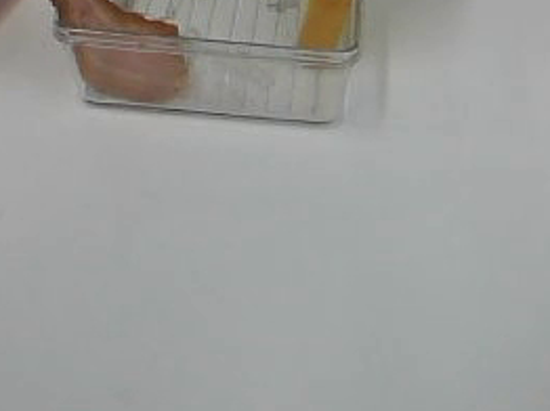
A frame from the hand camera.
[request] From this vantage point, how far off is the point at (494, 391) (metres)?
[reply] 0.397
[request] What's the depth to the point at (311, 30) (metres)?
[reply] 0.474
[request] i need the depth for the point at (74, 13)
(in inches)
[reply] 17.4
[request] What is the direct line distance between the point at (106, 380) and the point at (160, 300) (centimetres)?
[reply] 4.0
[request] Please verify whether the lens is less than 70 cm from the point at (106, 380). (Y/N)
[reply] Y.
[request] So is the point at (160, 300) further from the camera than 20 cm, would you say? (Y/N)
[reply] Y.
